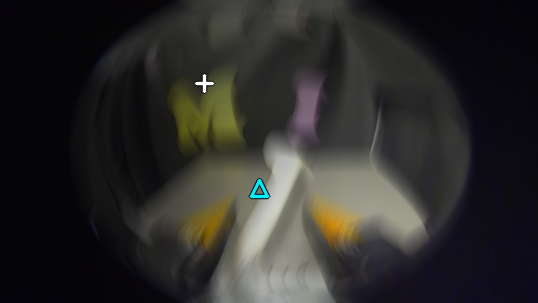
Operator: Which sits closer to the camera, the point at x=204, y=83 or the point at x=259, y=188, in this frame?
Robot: the point at x=259, y=188
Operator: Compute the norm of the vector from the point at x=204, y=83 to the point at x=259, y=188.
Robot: 53.4 cm
